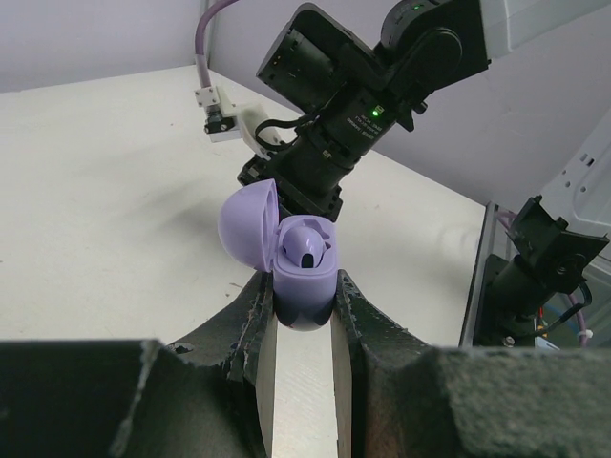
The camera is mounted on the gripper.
Camera distance of the spot at (164, 163) in millimetres? roughly 515mm
What's the distance from my viewpoint to the spot at (583, 48) in millimetres? roughly 585mm
What's the distance from my viewpoint to the spot at (130, 151) in millimetres? roughly 514mm
Say the depth of the spot at (176, 182). Measure in millimetres. roughly 490mm
